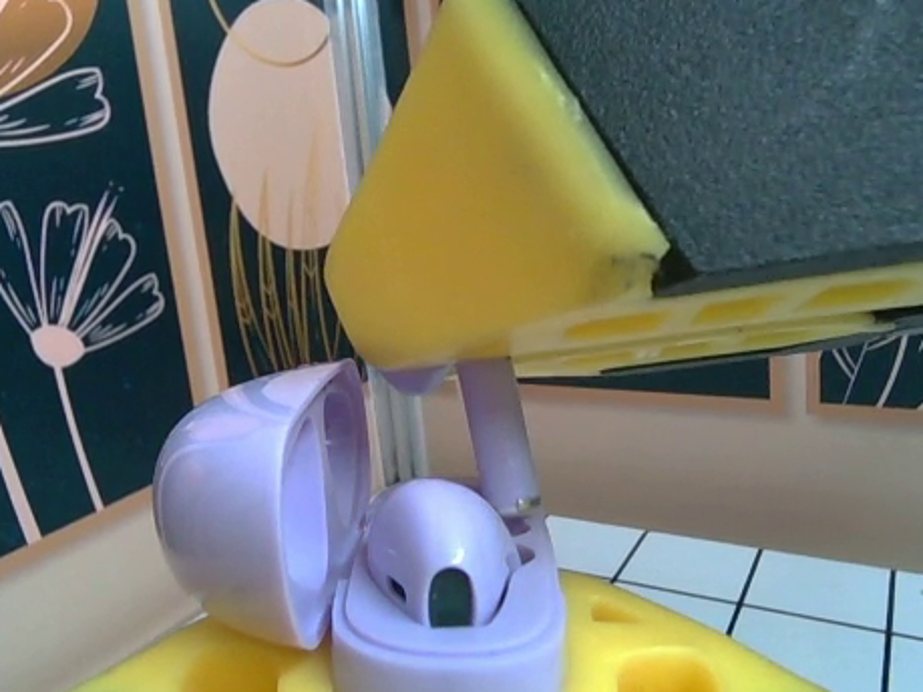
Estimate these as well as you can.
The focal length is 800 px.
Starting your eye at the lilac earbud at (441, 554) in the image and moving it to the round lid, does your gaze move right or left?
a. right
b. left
b. left
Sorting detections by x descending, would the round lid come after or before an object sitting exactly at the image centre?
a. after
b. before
a. after
